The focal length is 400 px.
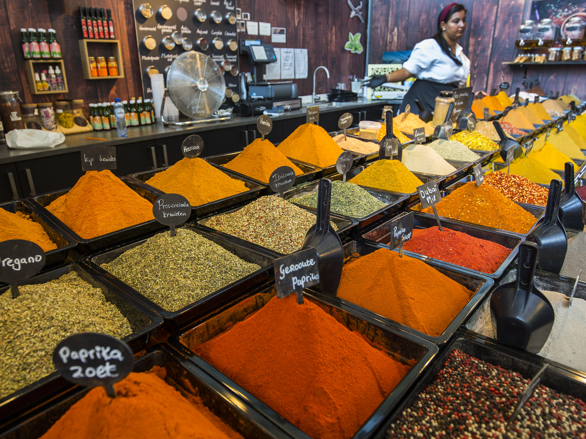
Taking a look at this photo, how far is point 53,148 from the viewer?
8.22 feet

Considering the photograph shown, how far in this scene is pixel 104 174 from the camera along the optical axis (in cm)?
137

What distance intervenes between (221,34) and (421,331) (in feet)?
13.6

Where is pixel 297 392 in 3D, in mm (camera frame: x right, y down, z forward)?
(7, 309, 711)

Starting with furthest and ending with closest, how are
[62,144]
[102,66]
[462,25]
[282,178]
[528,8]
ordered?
[528,8] → [462,25] → [102,66] → [62,144] → [282,178]

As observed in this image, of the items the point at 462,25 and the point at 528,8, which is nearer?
the point at 462,25

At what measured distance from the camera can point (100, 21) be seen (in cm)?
312

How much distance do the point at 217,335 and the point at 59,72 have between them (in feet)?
9.94

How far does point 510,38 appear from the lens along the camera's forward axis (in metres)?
5.52

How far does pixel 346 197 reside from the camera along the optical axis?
5.03 feet

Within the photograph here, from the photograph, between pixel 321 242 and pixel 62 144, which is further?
pixel 62 144

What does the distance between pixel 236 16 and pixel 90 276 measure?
4105 mm

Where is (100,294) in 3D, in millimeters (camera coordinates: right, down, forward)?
(-465, 182, 929)

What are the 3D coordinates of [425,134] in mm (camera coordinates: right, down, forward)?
(923, -597, 2848)

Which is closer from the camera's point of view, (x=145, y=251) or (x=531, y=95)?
(x=145, y=251)

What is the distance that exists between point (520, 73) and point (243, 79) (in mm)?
3876

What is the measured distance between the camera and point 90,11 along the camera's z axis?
10.1 feet

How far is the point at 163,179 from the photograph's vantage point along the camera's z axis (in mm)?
1629

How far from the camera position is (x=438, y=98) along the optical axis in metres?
3.31

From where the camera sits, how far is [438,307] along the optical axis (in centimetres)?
100

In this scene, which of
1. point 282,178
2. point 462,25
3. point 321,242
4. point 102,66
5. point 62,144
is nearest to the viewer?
point 321,242

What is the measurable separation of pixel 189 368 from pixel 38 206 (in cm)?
98

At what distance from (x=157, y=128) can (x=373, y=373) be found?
3.03 metres
